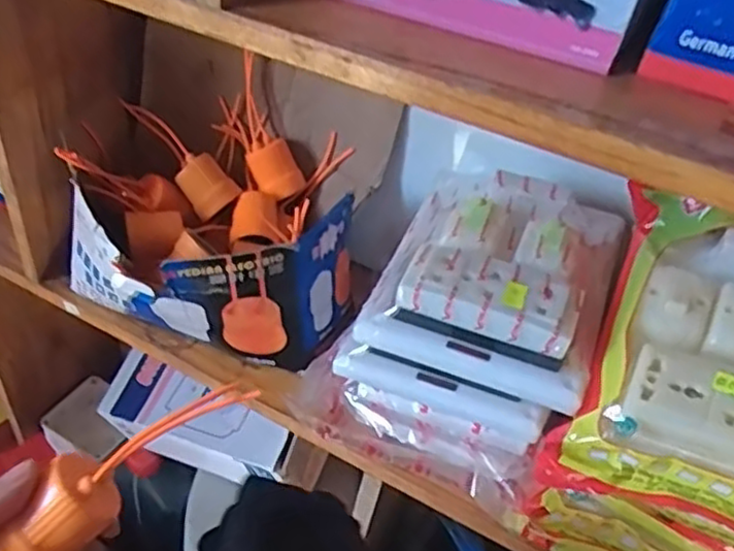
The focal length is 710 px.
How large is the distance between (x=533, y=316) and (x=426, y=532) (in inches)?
16.96

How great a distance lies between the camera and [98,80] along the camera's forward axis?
0.586m

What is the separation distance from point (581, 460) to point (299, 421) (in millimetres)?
229

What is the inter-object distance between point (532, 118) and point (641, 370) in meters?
0.163

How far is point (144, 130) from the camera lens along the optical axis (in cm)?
66.1

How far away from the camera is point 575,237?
1.602 ft

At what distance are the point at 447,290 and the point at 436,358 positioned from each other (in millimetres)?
47

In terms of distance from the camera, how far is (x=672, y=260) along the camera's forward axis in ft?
1.582

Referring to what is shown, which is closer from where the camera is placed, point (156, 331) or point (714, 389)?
point (714, 389)

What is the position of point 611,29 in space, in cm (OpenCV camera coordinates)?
(10.8, -10.8, 36.6)

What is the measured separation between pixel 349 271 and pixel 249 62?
192 mm

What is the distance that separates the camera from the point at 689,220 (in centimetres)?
49.1

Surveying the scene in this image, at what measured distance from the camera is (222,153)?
0.663 m

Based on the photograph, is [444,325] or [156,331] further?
[156,331]

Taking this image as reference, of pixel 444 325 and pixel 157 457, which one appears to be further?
pixel 157 457

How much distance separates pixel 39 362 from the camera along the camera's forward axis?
34.98 inches

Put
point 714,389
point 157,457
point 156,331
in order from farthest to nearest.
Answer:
point 157,457
point 156,331
point 714,389

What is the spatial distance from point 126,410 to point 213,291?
0.295 metres

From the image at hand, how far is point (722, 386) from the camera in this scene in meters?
0.408

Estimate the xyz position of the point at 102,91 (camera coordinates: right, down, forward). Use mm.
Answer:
(-220, -149, 592)

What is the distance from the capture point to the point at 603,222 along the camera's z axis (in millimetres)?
541

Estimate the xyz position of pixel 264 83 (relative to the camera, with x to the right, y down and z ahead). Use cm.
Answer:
(-9.1, -15.9, 63.0)

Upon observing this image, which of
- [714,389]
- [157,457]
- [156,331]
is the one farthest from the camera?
[157,457]
